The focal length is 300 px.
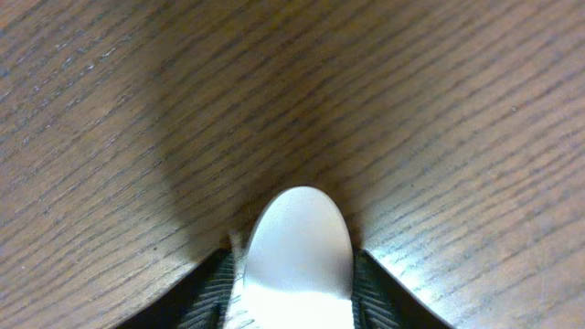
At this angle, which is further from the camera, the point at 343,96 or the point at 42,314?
the point at 42,314

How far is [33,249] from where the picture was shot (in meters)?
0.097

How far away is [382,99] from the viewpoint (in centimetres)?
8.1

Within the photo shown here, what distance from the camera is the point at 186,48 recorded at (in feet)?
0.255

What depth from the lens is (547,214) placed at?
9.0cm

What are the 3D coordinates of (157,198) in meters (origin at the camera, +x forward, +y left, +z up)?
(0.091, 0.041, -0.011)

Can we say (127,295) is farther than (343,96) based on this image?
Yes

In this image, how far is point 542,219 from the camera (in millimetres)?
90

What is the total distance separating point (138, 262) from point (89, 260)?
0.017 m

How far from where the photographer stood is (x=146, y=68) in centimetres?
7.9

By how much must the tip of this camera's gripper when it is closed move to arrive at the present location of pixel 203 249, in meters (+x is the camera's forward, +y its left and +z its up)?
(0.001, 0.028, 0.007)

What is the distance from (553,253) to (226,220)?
0.104m

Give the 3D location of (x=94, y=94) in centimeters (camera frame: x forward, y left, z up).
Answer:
(8.2, 5.4, 1.9)

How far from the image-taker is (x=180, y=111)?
0.272ft

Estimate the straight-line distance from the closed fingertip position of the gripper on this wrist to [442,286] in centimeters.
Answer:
5.2

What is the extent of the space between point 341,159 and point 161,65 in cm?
5.6

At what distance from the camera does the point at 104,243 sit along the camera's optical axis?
0.314ft

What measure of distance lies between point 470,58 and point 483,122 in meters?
0.018

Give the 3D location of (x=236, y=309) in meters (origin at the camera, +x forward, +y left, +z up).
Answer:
(0.102, 0.018, -0.050)

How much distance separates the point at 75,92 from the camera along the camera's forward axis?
8.2 cm

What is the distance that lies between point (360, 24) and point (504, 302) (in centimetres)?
10.2

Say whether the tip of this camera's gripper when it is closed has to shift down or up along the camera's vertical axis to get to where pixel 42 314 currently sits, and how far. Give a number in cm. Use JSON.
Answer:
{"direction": "down", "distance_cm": 1.9}

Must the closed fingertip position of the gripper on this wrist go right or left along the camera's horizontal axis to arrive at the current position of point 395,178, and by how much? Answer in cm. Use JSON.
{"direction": "right", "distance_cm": 3.1}

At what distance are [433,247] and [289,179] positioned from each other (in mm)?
51
